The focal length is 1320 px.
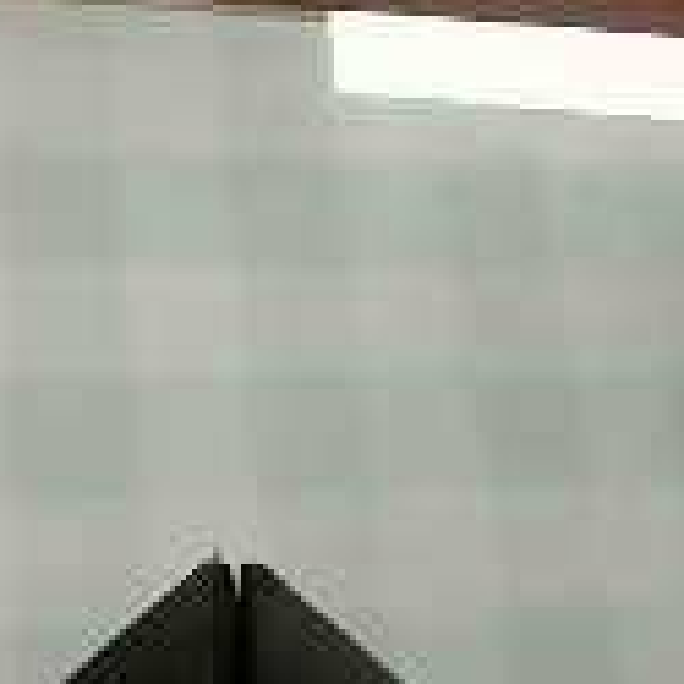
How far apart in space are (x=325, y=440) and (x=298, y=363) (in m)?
0.027

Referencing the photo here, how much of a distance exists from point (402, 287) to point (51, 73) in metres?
0.137

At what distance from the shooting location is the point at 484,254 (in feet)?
1.533

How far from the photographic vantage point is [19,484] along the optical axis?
387 mm

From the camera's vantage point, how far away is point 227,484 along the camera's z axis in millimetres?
408

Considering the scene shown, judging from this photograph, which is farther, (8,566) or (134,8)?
(134,8)

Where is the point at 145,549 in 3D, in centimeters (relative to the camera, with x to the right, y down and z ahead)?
(-5.9, 6.3, 39.3)

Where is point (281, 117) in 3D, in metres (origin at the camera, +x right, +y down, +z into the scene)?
(-0.021, -0.078, 0.461)

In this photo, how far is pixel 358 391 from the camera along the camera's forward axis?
43.4cm

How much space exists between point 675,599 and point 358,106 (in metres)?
0.202

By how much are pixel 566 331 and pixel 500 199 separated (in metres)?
0.053

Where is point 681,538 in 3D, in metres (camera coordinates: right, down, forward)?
(0.115, 0.067, 0.453)

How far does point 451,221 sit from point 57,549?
7.11 inches

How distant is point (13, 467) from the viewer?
0.389 meters

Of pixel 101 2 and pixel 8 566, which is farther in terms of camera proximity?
pixel 101 2

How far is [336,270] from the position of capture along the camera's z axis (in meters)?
0.446

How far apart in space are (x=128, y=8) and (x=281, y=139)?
0.228ft

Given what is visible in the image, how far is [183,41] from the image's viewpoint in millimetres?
457

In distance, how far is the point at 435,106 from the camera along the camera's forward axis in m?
0.482

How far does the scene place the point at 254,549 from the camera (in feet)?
1.323
